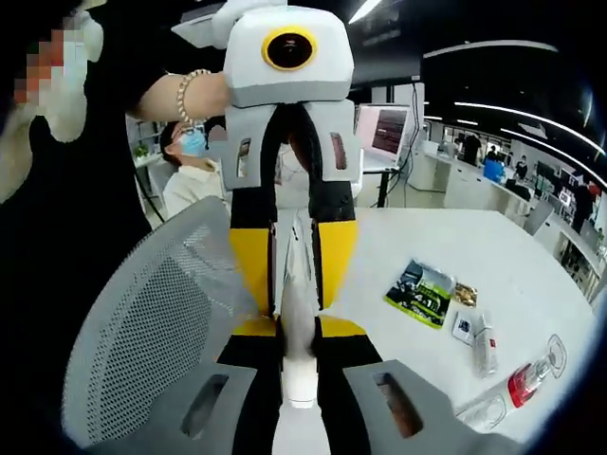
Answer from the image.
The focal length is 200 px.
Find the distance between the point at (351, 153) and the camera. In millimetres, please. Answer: 109 mm
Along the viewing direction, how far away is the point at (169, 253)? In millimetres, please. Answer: 205 mm
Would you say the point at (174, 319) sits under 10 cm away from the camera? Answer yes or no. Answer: No
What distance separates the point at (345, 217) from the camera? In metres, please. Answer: 0.102 m
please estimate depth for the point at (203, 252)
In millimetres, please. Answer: 265 mm
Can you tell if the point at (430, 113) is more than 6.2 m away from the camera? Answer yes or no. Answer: No
